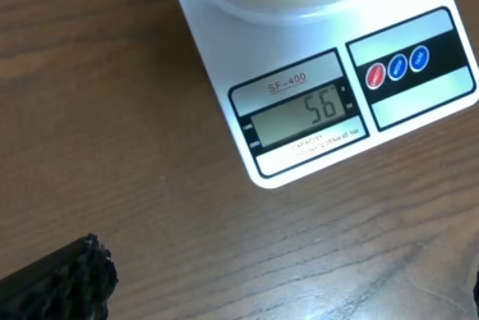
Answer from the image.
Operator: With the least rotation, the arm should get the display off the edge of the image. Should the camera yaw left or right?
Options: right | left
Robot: left
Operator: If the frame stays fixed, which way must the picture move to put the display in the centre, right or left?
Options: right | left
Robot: left
